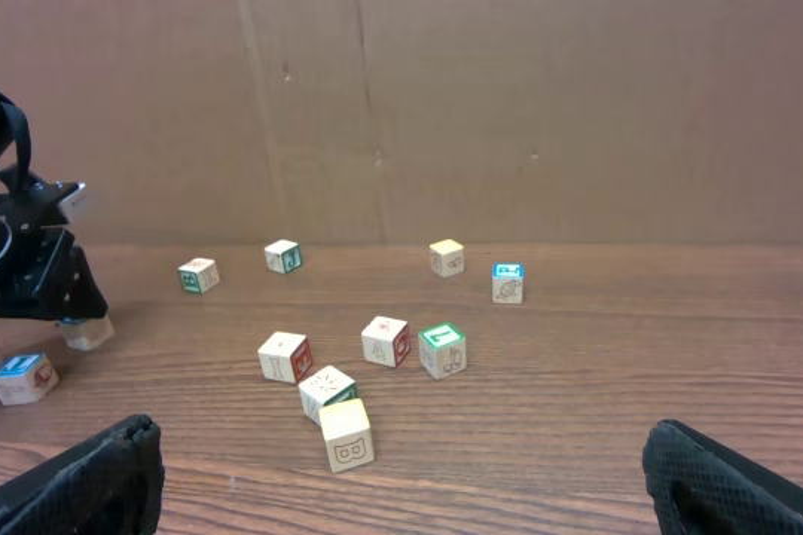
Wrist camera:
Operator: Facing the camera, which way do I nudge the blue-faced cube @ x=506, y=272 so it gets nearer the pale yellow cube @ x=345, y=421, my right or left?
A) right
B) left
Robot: A) right
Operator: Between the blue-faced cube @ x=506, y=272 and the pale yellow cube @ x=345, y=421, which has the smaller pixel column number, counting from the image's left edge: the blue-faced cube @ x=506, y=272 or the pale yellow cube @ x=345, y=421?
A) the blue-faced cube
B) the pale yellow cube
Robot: B) the pale yellow cube
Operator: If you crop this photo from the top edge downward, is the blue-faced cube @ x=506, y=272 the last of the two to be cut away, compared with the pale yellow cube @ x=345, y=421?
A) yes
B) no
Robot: B) no
